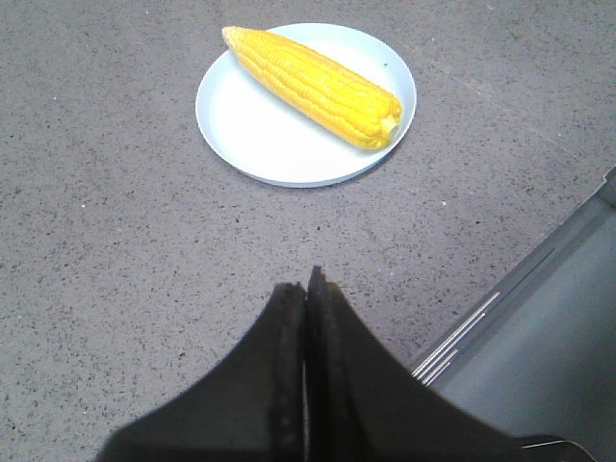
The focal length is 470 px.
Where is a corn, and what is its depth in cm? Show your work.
Position in the image: (349, 105)
Opposite edges: (293, 106), (323, 55)
Size in the image = √((323 − 293)² + (106 − 55)²) = 59 px
Actual size ≈ 4.6 cm
Depth = focal length × actual size / size in the image = 470 × 4.6 / 59 = 36.6 cm
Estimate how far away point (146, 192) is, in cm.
37.3
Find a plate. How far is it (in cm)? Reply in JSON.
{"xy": [264, 137], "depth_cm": 39.1}
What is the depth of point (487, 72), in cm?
42.4
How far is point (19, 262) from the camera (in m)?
0.345
